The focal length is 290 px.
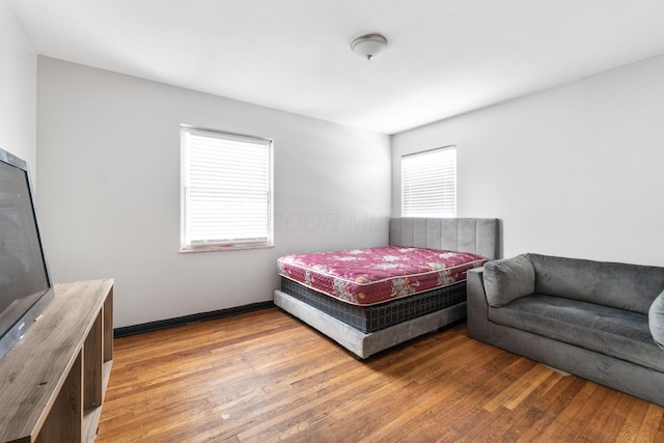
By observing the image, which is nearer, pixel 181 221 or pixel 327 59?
pixel 327 59

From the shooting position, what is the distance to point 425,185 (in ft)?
14.4

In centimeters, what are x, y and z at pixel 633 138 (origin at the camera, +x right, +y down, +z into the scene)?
(268, -74, 256)

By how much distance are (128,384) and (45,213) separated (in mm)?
1674

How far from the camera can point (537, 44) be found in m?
2.28

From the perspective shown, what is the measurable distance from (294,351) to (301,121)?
2857 mm

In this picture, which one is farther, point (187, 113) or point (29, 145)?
point (187, 113)

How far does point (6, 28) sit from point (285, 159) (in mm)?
2465

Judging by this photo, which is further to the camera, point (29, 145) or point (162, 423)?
point (29, 145)

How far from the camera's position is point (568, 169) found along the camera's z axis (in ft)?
9.68

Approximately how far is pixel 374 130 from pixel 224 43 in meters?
2.83

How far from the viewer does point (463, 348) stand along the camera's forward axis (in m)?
2.58

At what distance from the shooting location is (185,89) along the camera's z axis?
3098 mm

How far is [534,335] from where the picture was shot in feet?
7.64

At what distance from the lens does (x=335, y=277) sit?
2.58 m

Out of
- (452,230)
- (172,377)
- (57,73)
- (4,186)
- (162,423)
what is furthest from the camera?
(452,230)

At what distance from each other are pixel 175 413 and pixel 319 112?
344 centimetres

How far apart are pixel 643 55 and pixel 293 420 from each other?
12.9 ft

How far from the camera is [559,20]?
2.00 meters

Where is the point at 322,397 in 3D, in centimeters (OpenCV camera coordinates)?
(-6, 115, 189)

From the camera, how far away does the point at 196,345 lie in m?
2.62

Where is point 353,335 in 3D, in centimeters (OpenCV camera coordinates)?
(18, 94, 238)

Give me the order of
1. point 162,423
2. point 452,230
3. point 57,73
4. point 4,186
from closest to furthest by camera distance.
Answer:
point 4,186, point 162,423, point 57,73, point 452,230
